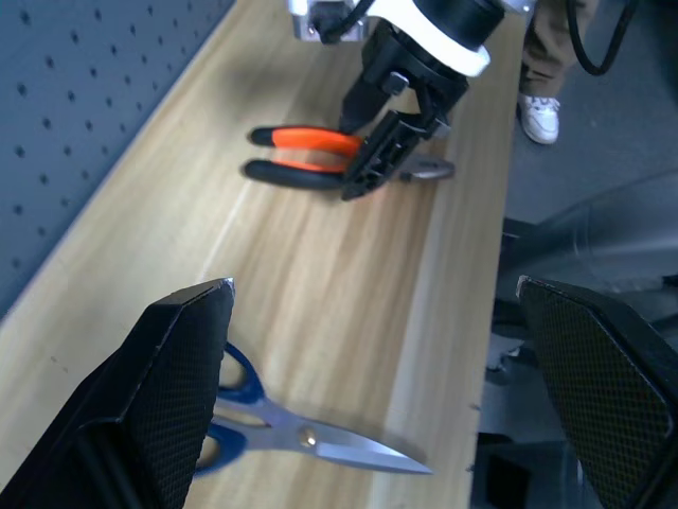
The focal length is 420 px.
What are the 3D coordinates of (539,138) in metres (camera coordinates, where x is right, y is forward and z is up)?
(0.589, 1.208, 0.340)

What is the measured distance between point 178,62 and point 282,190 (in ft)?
0.507

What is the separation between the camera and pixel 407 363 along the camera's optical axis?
0.252 m

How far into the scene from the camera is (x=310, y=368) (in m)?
0.247

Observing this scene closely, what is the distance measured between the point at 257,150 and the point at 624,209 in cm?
33.6

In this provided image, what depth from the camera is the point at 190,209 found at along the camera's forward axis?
0.958ft

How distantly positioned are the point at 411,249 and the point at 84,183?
23.0 cm

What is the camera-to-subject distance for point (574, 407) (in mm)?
78

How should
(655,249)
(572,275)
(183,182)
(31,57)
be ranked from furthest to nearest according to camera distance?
(572,275), (655,249), (183,182), (31,57)

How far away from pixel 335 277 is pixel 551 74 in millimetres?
1206

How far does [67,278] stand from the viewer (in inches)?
10.37

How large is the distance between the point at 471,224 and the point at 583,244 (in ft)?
0.636

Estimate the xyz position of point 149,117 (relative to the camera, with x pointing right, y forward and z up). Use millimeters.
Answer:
(-148, 332, 110)

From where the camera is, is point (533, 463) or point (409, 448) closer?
point (409, 448)

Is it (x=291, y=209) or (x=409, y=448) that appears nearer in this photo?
(x=409, y=448)

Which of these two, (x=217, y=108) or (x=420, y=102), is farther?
(x=217, y=108)

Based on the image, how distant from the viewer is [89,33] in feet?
0.832

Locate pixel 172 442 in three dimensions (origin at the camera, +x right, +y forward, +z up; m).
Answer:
(-0.027, 0.068, -0.031)

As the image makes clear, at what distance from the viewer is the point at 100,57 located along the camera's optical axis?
268mm

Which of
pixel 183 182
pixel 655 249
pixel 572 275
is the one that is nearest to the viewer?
pixel 183 182

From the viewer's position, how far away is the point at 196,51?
0.370m

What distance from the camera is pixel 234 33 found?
1.264 ft

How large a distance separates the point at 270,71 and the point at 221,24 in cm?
8.0
